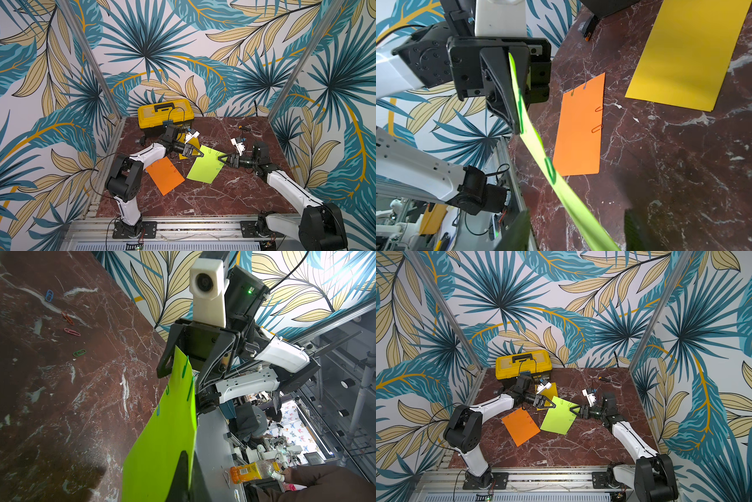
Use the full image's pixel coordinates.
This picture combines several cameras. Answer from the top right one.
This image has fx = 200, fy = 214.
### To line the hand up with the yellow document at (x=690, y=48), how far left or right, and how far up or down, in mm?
176 millimeters right, 29 millimeters up

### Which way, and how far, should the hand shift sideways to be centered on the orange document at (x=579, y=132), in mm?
5 millimeters right

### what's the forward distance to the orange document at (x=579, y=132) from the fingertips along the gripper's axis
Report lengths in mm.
300 millimeters

